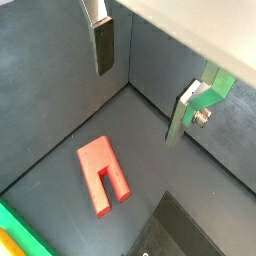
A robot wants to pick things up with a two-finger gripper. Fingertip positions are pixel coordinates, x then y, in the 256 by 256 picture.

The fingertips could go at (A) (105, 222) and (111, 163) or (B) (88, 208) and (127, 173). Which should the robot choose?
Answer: B

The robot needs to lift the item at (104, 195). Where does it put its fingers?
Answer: [[82, 188], [123, 162]]

